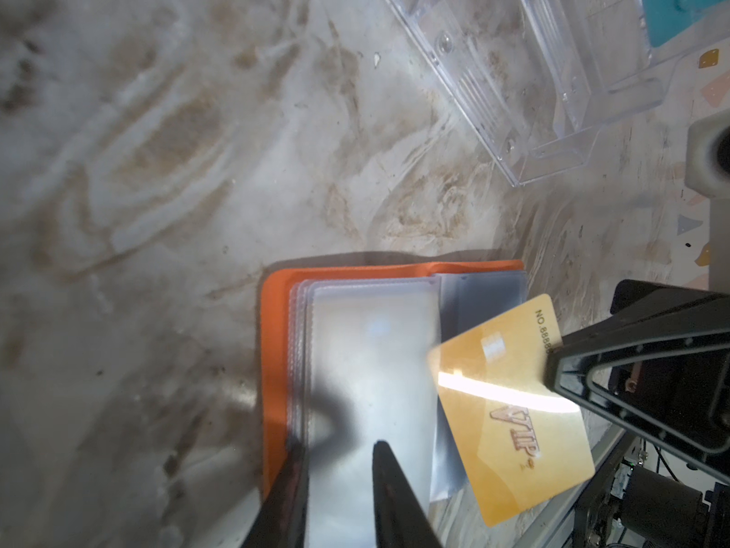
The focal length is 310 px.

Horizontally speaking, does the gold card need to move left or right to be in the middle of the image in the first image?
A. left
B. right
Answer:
A
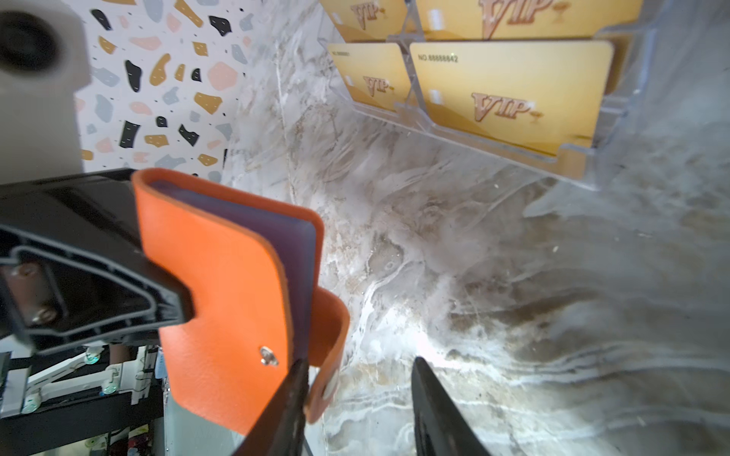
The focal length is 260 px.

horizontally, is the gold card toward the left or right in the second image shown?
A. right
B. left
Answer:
A
